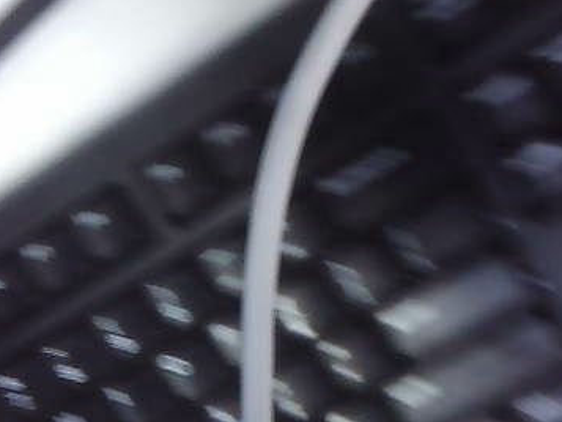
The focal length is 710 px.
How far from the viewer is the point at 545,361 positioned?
0.183 metres

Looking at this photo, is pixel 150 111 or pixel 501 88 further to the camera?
pixel 150 111

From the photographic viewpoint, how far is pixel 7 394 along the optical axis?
22.1 cm

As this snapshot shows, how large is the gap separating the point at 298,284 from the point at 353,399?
3.6 centimetres

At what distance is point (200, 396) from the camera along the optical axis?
0.678ft

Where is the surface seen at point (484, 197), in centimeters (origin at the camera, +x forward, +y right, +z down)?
(17.6, 5.1, -0.3)

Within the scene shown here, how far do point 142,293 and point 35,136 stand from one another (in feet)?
0.193

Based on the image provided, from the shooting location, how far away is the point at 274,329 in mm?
197

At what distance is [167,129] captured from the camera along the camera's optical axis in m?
0.191

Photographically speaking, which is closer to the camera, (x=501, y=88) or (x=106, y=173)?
(x=501, y=88)

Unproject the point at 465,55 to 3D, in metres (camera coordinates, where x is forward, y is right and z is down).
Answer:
(0.170, 0.045, -0.038)

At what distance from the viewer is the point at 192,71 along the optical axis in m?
0.201

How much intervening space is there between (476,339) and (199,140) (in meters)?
0.090

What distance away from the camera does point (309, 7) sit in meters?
0.177

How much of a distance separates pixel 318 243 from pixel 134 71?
0.073 m

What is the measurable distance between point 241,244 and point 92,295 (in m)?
0.047

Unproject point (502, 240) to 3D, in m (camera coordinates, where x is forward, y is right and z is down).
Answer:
(0.178, 0.056, 0.007)

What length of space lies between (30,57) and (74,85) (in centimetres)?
1.5

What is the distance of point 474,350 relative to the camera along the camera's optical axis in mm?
186

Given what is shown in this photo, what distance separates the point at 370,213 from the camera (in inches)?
7.21
